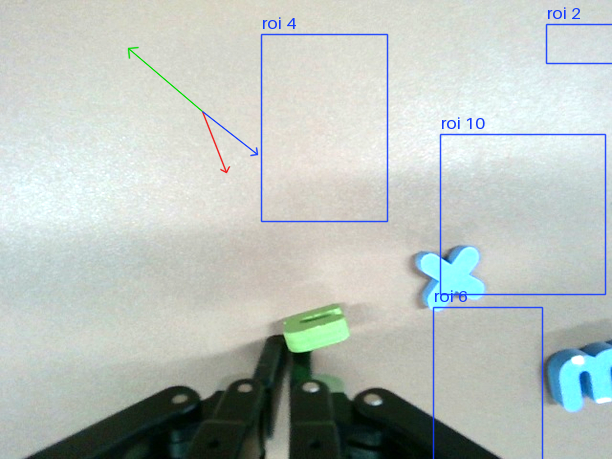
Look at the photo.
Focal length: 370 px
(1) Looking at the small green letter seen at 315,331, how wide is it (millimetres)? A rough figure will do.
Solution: 24
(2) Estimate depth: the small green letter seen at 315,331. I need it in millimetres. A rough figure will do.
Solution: 135
